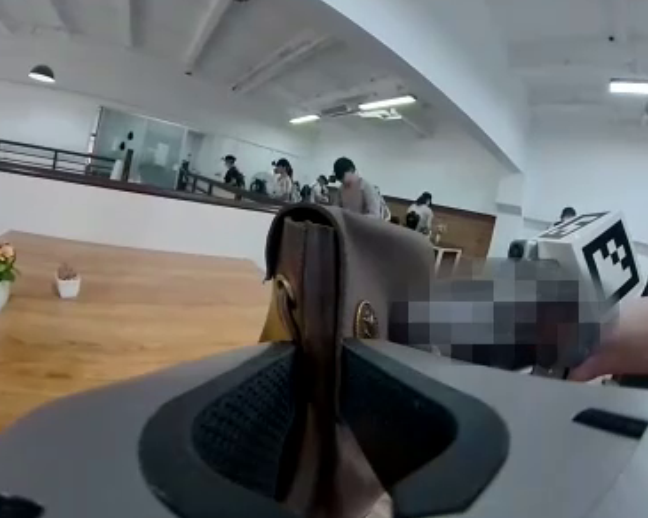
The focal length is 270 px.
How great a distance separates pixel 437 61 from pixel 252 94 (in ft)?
15.38

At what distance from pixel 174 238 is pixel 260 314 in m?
0.56

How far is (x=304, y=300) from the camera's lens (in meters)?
0.11

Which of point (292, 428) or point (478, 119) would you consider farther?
point (478, 119)

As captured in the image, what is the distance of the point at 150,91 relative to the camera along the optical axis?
13.918 feet

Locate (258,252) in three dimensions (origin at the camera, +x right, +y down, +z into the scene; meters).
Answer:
(-0.319, -0.026, 1.286)

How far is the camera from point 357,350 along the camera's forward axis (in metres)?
0.10

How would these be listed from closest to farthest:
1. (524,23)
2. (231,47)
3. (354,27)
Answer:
(354,27) < (524,23) < (231,47)

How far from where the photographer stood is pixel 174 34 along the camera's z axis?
3.40 meters

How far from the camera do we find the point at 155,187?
95.3 cm

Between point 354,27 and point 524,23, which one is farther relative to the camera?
point 524,23

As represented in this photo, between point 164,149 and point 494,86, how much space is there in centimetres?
621.6

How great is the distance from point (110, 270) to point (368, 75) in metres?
4.68

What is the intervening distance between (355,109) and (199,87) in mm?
3516

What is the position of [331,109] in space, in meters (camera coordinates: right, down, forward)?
(0.167, -3.028, 4.857)

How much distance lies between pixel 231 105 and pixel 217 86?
1.880 feet

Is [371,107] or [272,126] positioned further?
[272,126]

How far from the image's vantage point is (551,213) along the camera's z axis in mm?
3212

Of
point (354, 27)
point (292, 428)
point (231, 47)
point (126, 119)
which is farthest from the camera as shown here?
point (126, 119)

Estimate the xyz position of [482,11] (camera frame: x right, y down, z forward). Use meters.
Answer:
(1.799, -2.582, 1.898)

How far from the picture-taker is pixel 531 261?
195 mm

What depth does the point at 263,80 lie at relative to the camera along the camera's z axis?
4.39 metres

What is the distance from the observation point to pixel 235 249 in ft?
3.96
